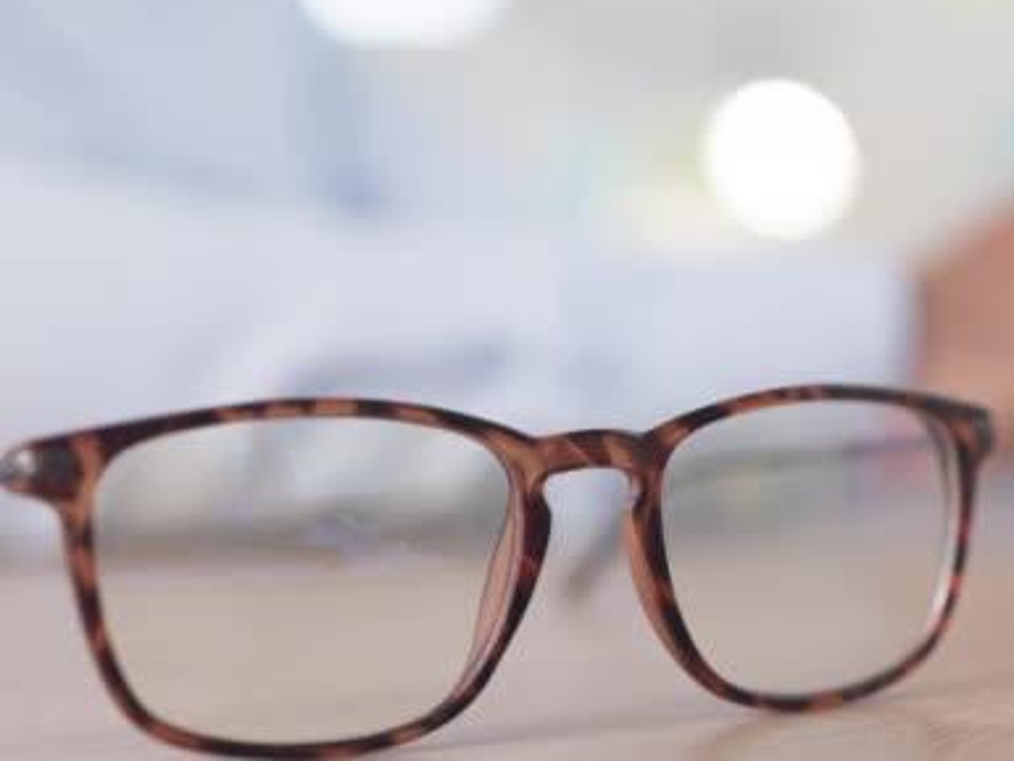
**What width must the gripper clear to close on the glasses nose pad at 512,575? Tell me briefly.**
roughly 0.006 meters

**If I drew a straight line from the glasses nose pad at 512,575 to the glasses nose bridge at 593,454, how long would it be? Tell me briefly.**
Just about 0.018 meters.

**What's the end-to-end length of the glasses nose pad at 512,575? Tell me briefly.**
around 0.021 meters

